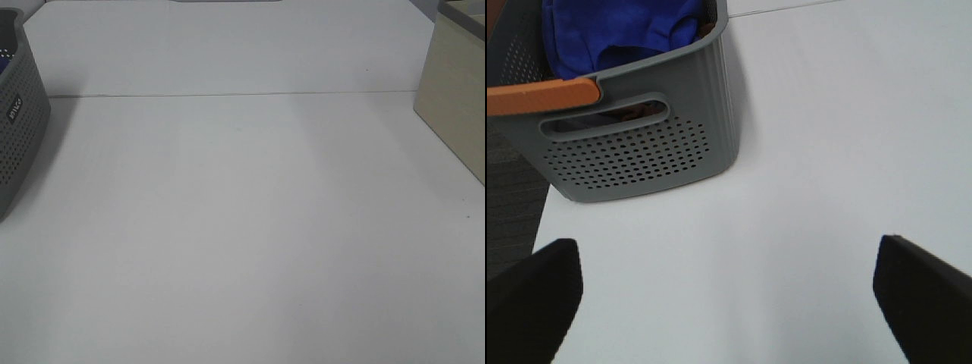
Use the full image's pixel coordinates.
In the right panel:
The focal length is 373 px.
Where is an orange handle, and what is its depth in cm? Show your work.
Position in the image: (540, 97)
Edges: (541, 81), (544, 112)
Apparent size = √((544 - 541)² + (112 - 81)²) = 31 px
Real size ≈ 2.6 cm
Depth = focal length · real size / apparent size = 373 · 2.6 / 31 = 31.3 cm
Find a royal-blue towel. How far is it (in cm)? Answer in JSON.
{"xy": [616, 30], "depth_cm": 56.2}
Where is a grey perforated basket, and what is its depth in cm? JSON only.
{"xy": [638, 151], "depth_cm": 39.6}
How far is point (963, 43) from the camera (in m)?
0.564
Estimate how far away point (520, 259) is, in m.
1.280
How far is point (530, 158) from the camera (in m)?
0.394
